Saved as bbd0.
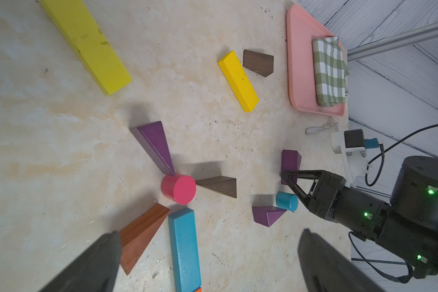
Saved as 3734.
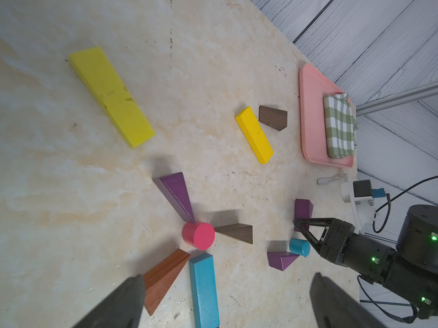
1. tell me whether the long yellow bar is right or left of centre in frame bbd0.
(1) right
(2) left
(2)
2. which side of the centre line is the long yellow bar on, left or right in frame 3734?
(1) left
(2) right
(1)
